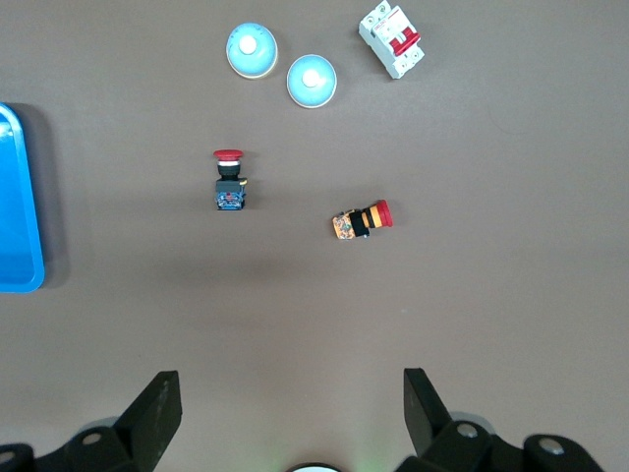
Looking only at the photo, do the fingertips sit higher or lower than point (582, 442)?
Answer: The fingertips are higher in the photo.
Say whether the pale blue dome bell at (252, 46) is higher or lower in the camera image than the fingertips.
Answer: In the camera image, the pale blue dome bell at (252, 46) appears higher than the fingertips.
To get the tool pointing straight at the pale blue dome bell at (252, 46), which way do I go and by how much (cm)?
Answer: 6.2 centimetres left and 24.8 centimetres up in the gripper's own frame.
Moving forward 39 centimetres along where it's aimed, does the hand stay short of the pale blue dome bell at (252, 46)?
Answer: no
